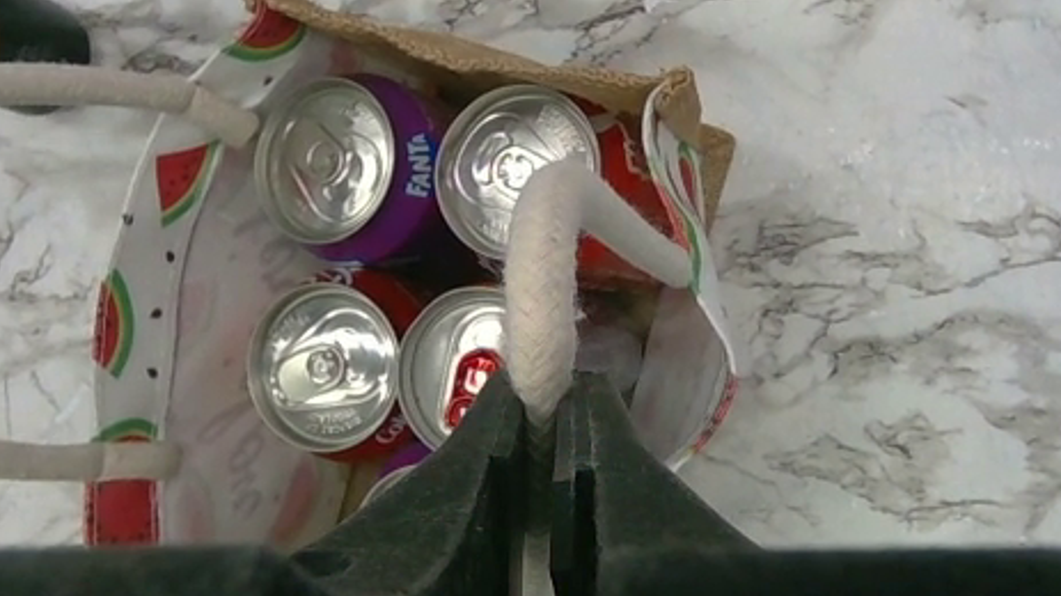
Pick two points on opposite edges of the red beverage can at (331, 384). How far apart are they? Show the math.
Physical size: about 6.1 cm
Edges: (326, 457), (340, 268)
Size in pixels = sqrt((340 - 326)^2 + (457 - 268)^2) = 190 px
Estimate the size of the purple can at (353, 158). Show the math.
Physical size: about 5.9 cm
Edges: (350, 79), (357, 262)
Size in pixels = sqrt((357 - 350)^2 + (262 - 79)^2) = 183 px
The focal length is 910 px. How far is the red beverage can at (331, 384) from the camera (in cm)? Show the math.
Distance = focal length * physical size / size in pixels = 910 * 6.1 / 190 = 29.2 cm
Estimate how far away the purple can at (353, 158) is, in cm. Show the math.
Distance = focal length * physical size / size in pixels = 910 * 5.9 / 183 = 29.3 cm
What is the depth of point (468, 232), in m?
0.278
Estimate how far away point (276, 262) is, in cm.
33.1
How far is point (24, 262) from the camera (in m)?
0.454
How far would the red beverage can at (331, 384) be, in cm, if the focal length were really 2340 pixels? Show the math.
Distance = focal length * physical size / size in pixels = 2340 * 6.1 / 190 = 75.1 cm
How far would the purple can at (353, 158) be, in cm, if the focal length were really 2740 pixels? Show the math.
Distance = focal length * physical size / size in pixels = 2740 * 5.9 / 183 = 88.3 cm
